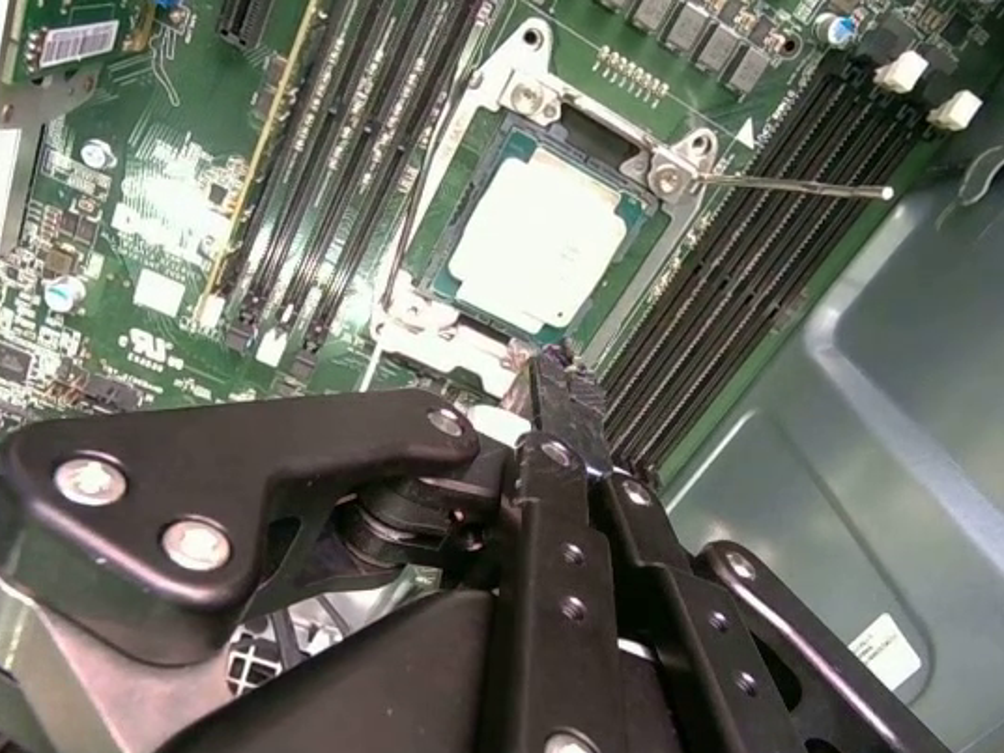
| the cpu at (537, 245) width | 0.043 meters |
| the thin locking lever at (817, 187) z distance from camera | 0.165 meters |
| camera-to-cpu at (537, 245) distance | 0.217 meters |
